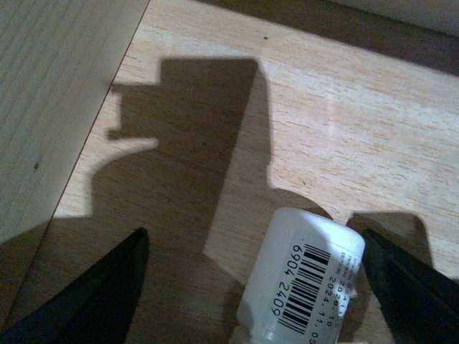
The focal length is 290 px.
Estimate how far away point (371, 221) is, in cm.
11.0
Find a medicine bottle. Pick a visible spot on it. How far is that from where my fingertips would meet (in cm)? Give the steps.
Where the fingertips would meet: pixel (252, 239), depth ≈ 10.0 cm
Medicine bottle: pixel (301, 280), depth ≈ 8.2 cm
Ahead = object depth − fingertip depth = 8.2 − 10.0 = -1.8 cm
Right of the fingertips ≈ 1.3 cm
Down from the fingertips ≈ 0.8 cm
Distance = √(ahead² + right² + down²) = √((-1.8)² + 1.3² + 0.8²) = 2.4 cm
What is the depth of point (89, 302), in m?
0.07
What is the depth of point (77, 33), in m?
0.10
